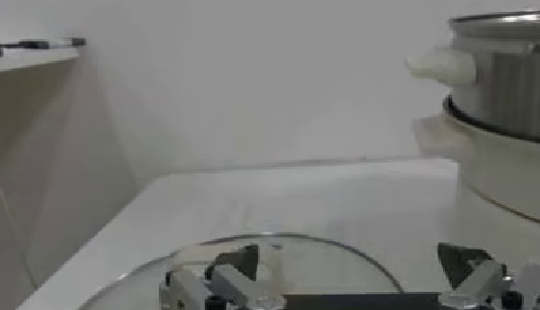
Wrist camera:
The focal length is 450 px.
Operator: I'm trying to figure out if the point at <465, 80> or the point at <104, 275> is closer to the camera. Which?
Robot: the point at <465, 80>
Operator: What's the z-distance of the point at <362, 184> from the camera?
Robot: 610 mm
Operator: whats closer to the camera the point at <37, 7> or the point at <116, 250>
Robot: the point at <116, 250>
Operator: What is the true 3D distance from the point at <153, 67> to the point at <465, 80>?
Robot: 511 mm
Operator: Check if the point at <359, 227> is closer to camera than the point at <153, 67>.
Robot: yes
